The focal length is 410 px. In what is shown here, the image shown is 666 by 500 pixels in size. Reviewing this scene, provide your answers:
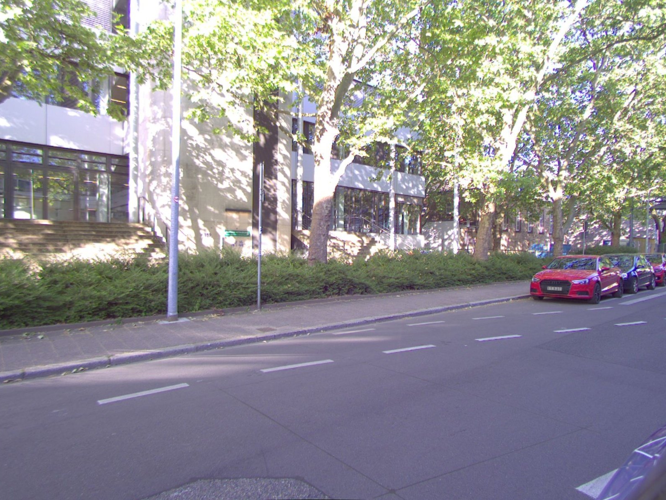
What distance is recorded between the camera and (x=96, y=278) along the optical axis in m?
7.85

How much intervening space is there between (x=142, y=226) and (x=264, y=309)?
8.96 meters

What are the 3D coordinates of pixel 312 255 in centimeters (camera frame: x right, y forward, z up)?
(-59, 1146, -14)

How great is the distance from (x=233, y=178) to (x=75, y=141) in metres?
7.26

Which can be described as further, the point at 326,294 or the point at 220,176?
the point at 220,176

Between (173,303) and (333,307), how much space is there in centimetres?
370

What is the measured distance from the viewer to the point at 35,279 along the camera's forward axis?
7.07 metres

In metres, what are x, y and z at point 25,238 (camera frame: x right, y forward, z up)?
(-9.50, 12.38, 0.34)

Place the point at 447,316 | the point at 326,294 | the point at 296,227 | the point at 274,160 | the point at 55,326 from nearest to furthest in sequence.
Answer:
the point at 55,326
the point at 447,316
the point at 326,294
the point at 274,160
the point at 296,227

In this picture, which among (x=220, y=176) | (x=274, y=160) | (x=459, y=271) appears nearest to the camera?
(x=459, y=271)

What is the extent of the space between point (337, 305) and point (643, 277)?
12.8 metres

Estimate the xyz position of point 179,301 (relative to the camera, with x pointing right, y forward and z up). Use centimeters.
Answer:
(-315, 833, -101)

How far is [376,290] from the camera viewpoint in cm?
1211

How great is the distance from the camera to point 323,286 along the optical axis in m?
10.9

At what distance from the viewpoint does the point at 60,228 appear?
13573mm

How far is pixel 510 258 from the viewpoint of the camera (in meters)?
19.8

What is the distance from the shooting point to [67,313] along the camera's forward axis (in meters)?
6.99

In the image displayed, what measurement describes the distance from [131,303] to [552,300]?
11.7 meters

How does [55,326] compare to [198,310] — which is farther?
[198,310]

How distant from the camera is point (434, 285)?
13931mm

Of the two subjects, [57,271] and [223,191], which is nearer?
[57,271]

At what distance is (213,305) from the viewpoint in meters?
8.73

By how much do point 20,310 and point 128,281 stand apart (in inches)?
77.4
